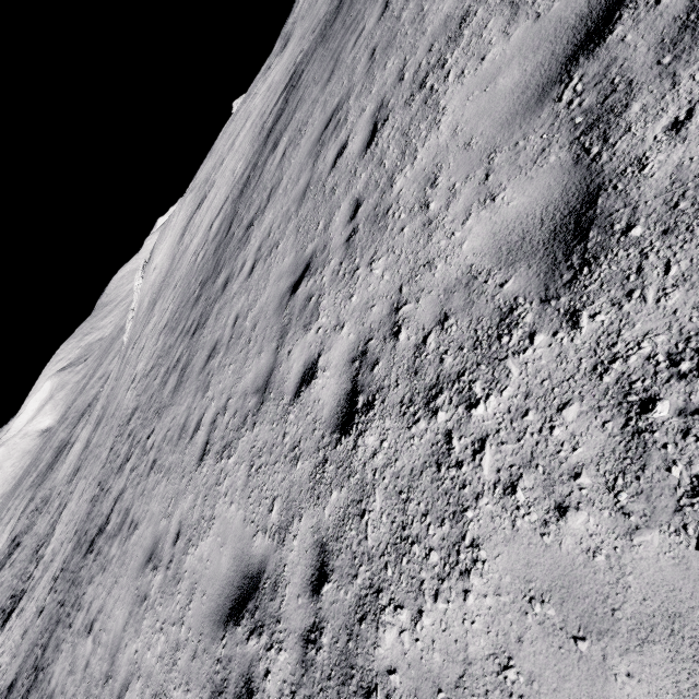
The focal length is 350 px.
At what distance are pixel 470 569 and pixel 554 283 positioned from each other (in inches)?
68.9

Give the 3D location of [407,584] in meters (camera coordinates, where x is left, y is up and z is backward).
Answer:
(-0.37, -1.50, -2.23)

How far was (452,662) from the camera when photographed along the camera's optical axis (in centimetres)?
187

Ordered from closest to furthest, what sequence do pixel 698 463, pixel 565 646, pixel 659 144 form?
1. pixel 698 463
2. pixel 565 646
3. pixel 659 144

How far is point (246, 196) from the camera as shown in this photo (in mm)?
12531

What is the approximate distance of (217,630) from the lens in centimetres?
382

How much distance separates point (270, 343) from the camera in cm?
554

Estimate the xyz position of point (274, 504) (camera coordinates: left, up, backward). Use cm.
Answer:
(81, -168, -380)

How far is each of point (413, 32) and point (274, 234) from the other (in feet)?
13.7

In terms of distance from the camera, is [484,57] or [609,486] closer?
[609,486]

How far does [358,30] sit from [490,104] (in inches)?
285

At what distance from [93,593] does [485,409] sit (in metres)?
12.2

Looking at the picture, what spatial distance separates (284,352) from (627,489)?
13.4 ft

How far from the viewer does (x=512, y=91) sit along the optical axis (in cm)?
303

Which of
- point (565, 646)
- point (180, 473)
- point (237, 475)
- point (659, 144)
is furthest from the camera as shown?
point (180, 473)

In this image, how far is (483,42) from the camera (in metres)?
3.64

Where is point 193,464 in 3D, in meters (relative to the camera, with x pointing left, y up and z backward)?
(2.88, -2.13, -6.46)

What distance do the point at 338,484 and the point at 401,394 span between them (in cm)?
101

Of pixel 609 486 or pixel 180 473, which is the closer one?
pixel 609 486

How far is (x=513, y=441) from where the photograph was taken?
6.61 ft

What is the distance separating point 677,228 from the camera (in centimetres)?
174

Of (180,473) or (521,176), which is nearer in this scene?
(521,176)

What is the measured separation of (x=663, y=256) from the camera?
1744mm
